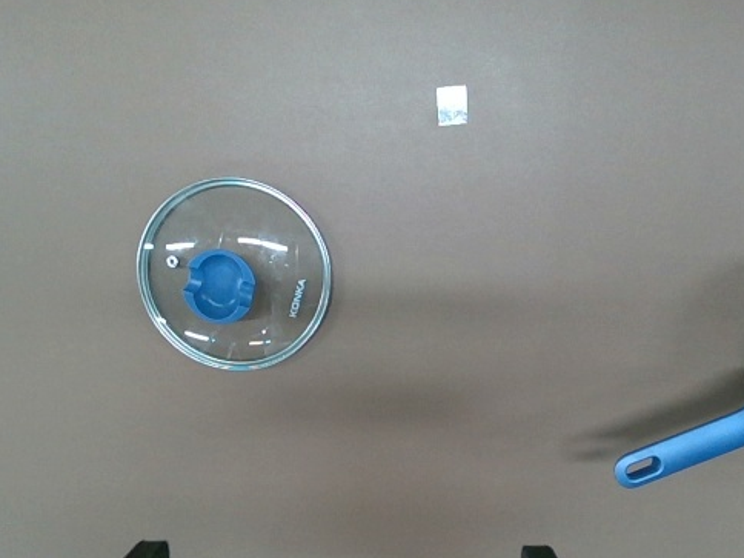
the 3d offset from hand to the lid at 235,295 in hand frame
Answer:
11.5 centimetres left, 6.2 centimetres up, 33.8 centimetres forward.
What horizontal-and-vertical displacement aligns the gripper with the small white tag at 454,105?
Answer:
6.6 centimetres right, 22.0 centimetres up.
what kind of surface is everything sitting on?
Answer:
a plain, flat grey-brown surface
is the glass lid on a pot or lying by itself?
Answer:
It's lying by itself, not on a pot.
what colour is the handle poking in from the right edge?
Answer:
blue
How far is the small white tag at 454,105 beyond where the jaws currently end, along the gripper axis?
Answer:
35.0 centimetres.
